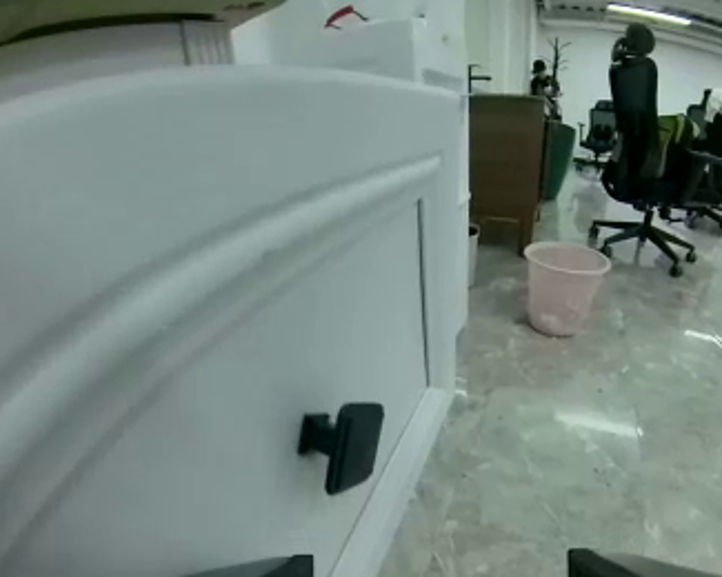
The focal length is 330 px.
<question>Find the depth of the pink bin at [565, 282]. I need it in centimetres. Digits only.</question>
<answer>89.4</answer>
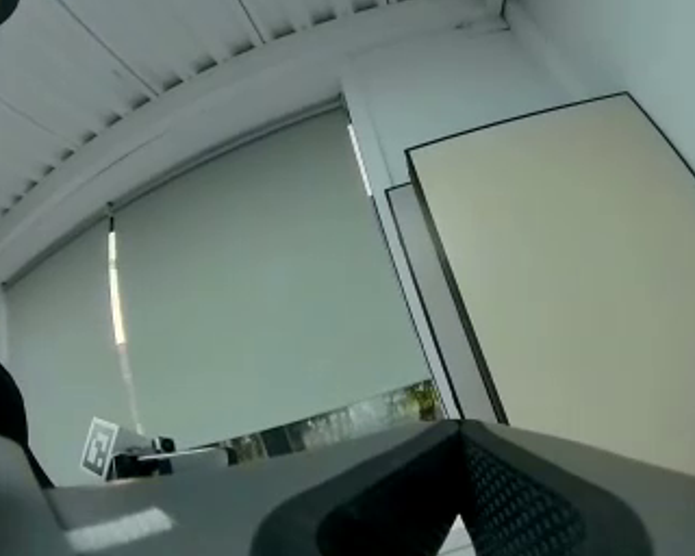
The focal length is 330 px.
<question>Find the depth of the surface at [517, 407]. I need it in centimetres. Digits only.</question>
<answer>68.2</answer>
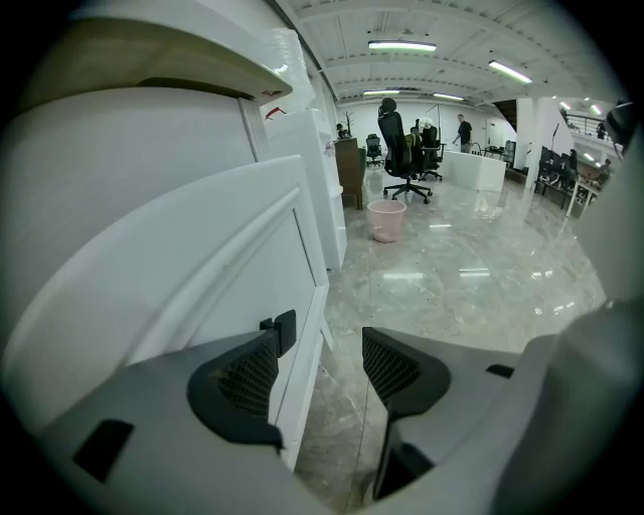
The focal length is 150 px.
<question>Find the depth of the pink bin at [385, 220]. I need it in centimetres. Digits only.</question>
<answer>97.6</answer>
